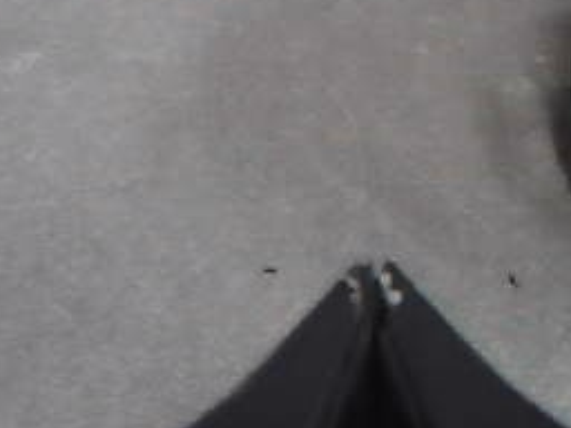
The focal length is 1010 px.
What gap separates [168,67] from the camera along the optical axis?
0.393 meters

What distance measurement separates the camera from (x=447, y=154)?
1.144ft

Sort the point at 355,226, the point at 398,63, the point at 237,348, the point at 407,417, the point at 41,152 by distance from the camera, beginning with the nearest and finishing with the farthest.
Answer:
1. the point at 407,417
2. the point at 237,348
3. the point at 355,226
4. the point at 41,152
5. the point at 398,63

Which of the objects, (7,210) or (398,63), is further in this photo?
(398,63)

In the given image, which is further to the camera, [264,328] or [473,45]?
[473,45]

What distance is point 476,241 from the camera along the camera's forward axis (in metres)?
0.315

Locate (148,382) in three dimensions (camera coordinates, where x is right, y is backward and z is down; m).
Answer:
(-0.035, -0.273, 0.043)

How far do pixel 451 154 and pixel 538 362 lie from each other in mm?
94

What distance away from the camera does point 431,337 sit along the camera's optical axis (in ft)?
0.358

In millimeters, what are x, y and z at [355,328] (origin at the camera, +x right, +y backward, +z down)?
(8, -112, 12)

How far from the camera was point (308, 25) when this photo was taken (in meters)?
0.421

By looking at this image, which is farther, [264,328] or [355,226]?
[355,226]

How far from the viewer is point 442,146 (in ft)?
1.159

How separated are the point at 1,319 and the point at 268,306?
7.3 cm

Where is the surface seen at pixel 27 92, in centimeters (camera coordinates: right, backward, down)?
(-9.4, -37.9, -4.5)

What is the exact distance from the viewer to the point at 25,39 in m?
0.409

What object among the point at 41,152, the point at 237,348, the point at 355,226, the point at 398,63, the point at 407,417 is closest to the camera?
the point at 407,417

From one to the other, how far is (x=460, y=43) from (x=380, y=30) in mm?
34

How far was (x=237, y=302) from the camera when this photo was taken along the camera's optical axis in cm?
29.5

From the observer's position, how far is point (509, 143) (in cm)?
35.5

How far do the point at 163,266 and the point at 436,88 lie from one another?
0.135 metres

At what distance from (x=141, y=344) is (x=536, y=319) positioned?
110mm

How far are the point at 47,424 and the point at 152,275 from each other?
56 millimetres
